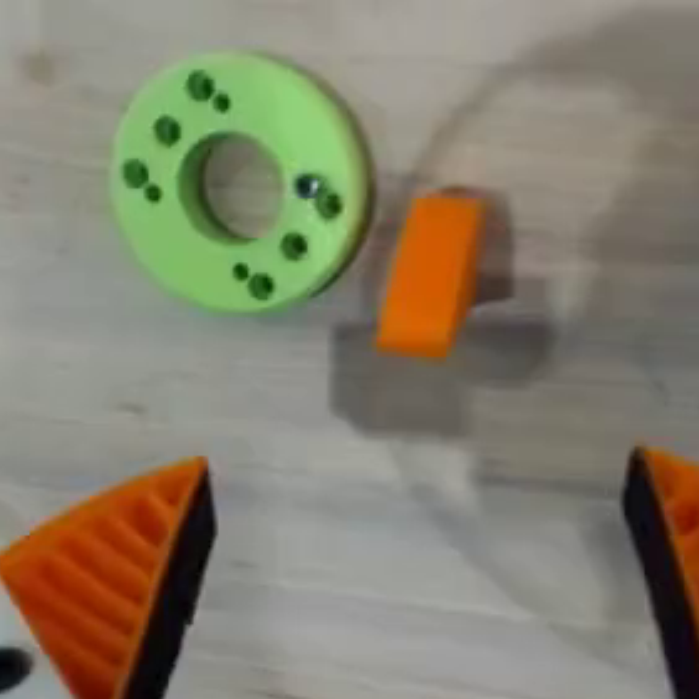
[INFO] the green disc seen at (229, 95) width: 9.0 cm
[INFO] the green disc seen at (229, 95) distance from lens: 30.1 cm
